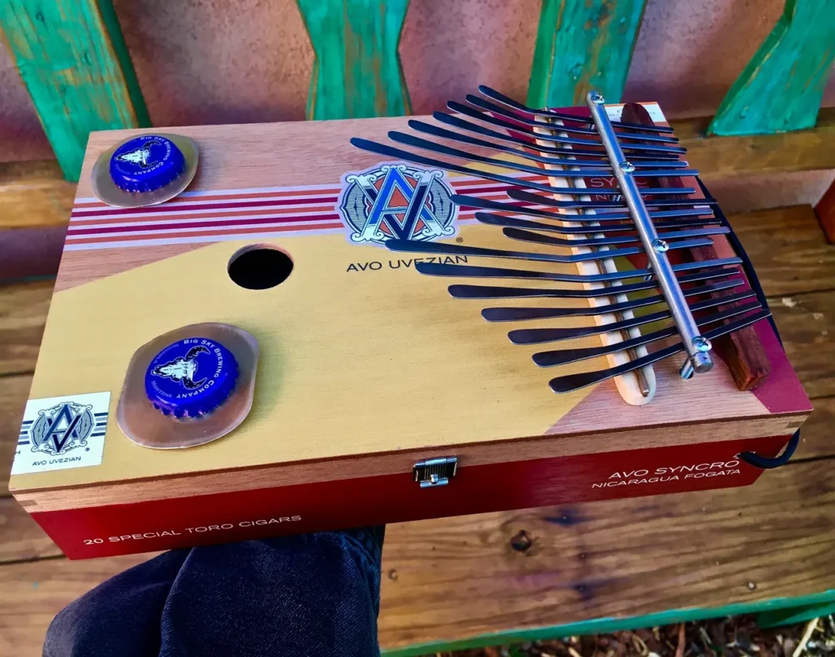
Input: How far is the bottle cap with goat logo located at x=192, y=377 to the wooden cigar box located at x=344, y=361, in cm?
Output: ~5.1 centimetres
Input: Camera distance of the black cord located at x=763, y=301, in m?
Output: ~0.398 metres
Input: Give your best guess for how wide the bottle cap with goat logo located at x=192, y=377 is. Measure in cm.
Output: ~3.0 centimetres
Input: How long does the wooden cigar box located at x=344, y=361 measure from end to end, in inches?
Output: ~10.1 inches
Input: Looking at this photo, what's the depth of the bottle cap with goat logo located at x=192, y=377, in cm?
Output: ~34.8 centimetres
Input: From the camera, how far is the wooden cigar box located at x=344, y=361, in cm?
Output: ~36.7 centimetres
